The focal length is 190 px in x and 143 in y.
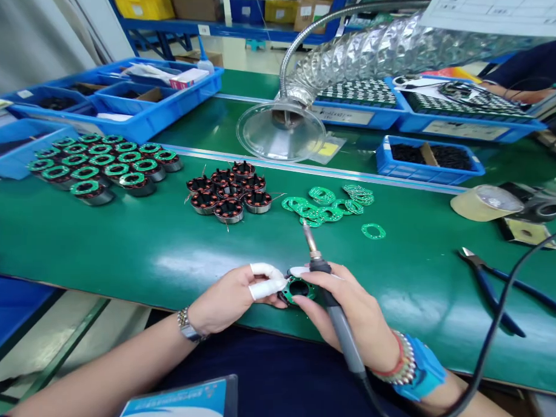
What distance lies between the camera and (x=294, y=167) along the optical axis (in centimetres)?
45.5

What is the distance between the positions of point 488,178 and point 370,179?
0.712m

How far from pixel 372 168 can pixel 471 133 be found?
1.244 feet

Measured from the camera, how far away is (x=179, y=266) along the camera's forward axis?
0.282 metres

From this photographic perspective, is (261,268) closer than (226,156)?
Yes

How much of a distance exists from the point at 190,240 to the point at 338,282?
24.8cm

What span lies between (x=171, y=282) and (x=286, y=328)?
180 mm

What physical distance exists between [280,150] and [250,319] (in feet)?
1.434

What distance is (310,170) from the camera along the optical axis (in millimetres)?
457

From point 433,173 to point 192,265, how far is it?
571 millimetres

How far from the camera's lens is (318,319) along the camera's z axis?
0.629ft

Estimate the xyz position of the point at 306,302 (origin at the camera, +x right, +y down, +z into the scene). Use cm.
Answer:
(2.9, 13.1, 20.2)

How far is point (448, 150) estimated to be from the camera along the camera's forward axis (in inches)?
19.13

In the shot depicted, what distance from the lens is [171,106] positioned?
1.639 feet

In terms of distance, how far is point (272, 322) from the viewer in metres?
0.248

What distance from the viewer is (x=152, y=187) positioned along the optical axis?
373 millimetres

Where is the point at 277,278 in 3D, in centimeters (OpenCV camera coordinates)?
(-0.2, 11.5, 23.3)

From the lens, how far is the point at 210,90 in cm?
66.2

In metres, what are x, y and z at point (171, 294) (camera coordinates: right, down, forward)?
(-0.150, 0.159, 0.255)
